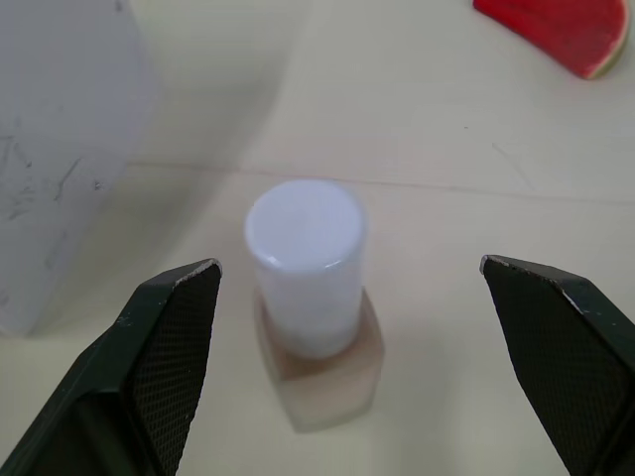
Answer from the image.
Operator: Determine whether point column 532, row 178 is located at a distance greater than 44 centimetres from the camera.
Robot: Nope
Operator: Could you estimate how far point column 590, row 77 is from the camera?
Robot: 28.6 centimetres
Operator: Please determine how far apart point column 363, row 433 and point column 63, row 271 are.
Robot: 16.7 centimetres
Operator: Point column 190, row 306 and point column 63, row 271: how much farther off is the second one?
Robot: 11.9 centimetres
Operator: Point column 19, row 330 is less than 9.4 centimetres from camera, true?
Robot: Nope
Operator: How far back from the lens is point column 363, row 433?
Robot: 13.8 centimetres
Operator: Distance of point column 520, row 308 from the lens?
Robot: 8.5 centimetres
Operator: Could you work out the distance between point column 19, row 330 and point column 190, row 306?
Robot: 14.9 centimetres
